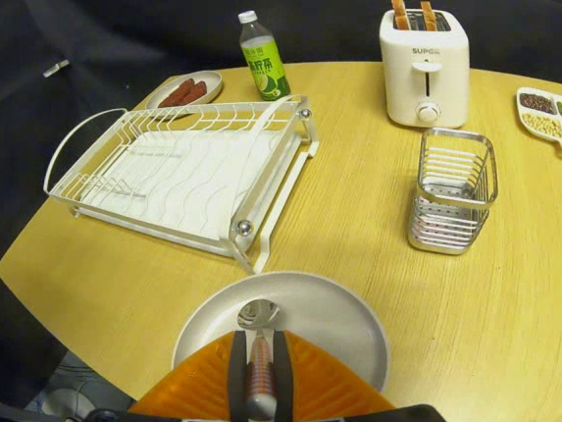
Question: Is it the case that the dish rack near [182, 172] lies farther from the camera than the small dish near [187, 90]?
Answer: Nope

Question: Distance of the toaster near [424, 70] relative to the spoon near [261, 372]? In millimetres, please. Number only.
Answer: 385

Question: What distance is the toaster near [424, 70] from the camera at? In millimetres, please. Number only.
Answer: 324

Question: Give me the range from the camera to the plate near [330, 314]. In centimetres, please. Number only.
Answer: 28.2

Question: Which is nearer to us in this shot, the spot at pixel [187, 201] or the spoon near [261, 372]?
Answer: spoon near [261, 372]

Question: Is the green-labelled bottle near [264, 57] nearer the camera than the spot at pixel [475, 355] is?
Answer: Nope

